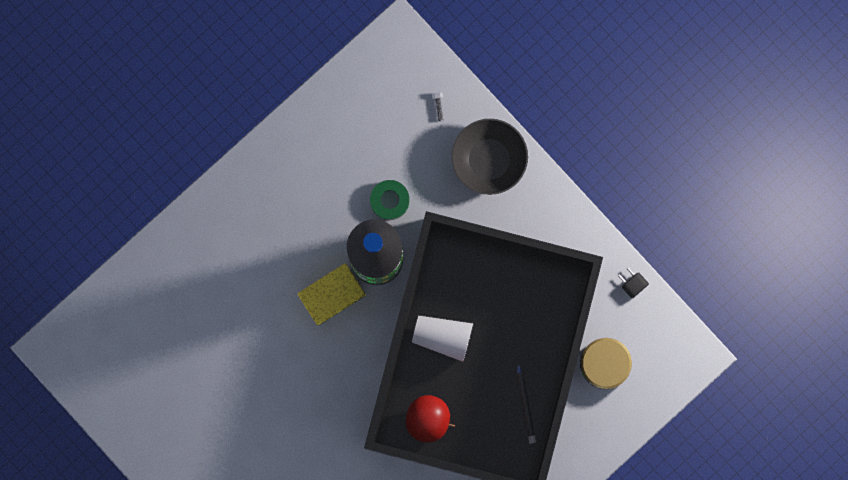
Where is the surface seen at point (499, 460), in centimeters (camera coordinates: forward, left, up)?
(487.6, -12.6, -36.7)

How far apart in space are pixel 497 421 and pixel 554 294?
0.763ft

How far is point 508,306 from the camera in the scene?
4900mm

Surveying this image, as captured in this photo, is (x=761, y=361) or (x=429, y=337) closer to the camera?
(x=429, y=337)

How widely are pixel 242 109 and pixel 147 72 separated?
20.2 centimetres

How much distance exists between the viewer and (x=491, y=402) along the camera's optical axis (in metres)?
4.88

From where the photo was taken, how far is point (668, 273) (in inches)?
226.10

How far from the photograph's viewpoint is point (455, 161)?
4.89 metres

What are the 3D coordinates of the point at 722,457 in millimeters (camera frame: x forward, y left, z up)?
(5709, -581, -424)

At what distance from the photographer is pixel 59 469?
224.94 inches

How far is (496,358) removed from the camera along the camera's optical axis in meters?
4.89

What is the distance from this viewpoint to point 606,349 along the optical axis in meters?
4.86

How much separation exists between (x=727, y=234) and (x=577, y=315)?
92.6cm

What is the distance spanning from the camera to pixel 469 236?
16.069 ft

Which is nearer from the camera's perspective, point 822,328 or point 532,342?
point 532,342

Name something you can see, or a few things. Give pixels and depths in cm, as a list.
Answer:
- sponge (331,294): 487.4 cm
- can (605,363): 485.8 cm

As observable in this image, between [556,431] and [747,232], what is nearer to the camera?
[556,431]

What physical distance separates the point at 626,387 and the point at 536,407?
15.4 centimetres
